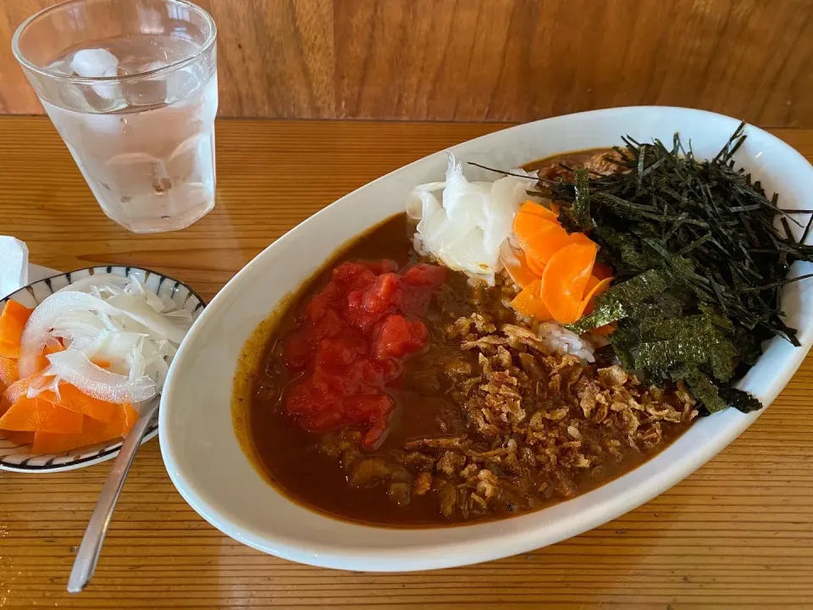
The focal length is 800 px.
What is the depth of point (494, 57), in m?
0.487
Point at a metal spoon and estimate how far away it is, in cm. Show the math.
Pixel: (107, 504)
Edges: (71, 592), (156, 399)
Size in the image = √((156 − 71)² + (592 − 399)²) = 211 px
Physical size ≈ 7.8 cm
Distance from the camera = focal length × physical size ÷ size in the image = 800 × 7.8 ÷ 211 = 29.6 cm
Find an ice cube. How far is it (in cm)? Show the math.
Pixel: (97, 69)
Edges: (81, 50), (118, 96)
Size in the image = √((118 − 81)² + (96 − 50)²) = 59 px
Physical size ≈ 2.9 cm
Distance from the camera = focal length × physical size ÷ size in the image = 800 × 2.9 ÷ 59 = 39.3 cm
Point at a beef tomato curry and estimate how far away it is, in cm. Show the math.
Pixel: (440, 395)
Edges: (254, 374), (691, 418)
Size in the image = √((691 − 254)² + (418 − 374)²) = 439 px
Physical size ≈ 18.7 cm
Distance from the camera = focal length × physical size ÷ size in the image = 800 × 18.7 ÷ 439 = 34.1 cm
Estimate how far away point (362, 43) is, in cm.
47.4
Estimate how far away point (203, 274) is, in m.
0.410
